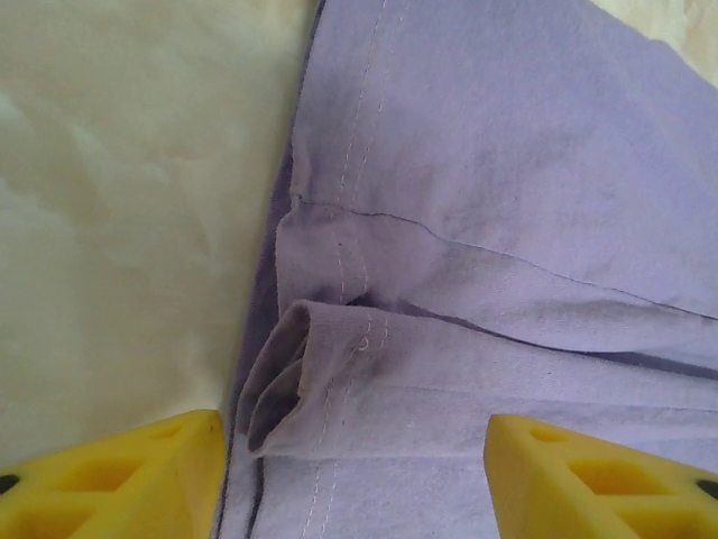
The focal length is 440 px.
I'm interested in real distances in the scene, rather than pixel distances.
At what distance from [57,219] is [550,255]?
15.3 centimetres

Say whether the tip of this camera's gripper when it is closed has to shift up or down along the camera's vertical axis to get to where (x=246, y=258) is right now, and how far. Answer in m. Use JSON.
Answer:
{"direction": "up", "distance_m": 0.038}

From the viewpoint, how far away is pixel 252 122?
11.2 centimetres

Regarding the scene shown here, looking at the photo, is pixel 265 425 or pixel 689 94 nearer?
pixel 265 425

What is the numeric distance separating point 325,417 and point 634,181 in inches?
6.46

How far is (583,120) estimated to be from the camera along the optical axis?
0.169 meters

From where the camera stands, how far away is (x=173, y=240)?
10.4 centimetres

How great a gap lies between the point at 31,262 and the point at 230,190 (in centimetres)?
4.5

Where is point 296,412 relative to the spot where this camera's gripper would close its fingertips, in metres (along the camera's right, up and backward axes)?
(-0.014, 0.000, -0.016)

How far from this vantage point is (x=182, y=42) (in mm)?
104

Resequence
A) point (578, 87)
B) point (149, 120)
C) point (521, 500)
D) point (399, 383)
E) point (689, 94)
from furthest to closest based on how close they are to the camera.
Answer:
point (689, 94)
point (578, 87)
point (399, 383)
point (149, 120)
point (521, 500)

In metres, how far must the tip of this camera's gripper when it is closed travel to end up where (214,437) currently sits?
0.029

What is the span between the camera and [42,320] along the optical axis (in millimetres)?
93

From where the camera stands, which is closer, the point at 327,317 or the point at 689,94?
the point at 327,317

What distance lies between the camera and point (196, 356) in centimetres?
10.7

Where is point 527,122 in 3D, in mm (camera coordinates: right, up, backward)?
(63, 54, -157)

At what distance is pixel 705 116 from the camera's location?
0.208m

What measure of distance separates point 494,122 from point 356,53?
0.180ft

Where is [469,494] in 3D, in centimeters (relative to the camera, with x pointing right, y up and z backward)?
(3.9, -7.4, -14.6)

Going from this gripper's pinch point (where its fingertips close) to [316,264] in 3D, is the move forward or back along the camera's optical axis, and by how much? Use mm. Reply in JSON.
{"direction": "forward", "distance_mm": 22}

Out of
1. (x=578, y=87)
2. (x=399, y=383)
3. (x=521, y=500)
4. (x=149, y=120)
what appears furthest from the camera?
(x=578, y=87)

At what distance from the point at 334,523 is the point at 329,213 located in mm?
88

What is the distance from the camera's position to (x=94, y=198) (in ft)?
0.317

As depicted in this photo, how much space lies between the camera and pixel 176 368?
105mm

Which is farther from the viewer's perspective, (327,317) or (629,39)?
(629,39)

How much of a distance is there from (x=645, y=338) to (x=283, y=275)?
6.49 inches

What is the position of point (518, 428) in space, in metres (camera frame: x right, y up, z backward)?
(0.031, -0.029, -0.082)
